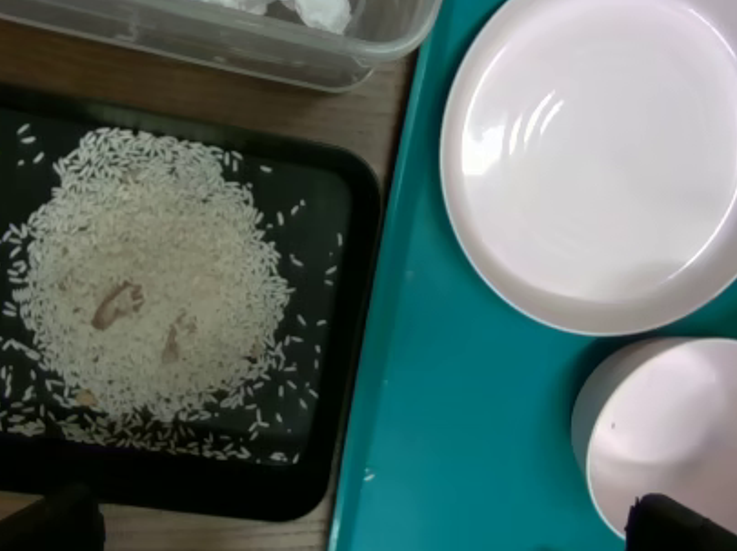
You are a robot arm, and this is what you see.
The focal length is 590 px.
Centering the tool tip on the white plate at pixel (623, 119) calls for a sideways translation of 13.3 cm to the right.
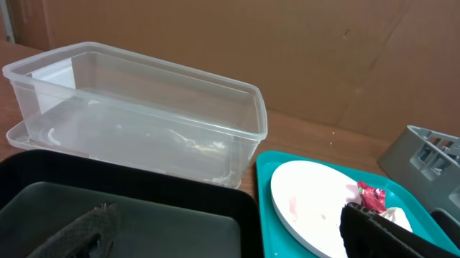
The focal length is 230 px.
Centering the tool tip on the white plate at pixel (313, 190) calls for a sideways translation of 13.3 cm to the right.
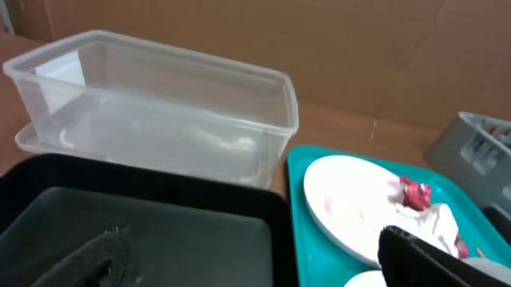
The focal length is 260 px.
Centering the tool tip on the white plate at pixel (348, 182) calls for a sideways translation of 13.8 cm to the right.
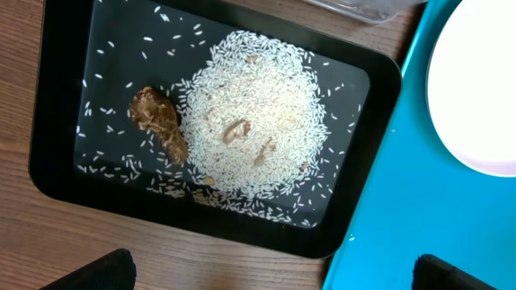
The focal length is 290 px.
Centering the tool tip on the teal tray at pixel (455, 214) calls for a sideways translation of 19.1 cm to the right.
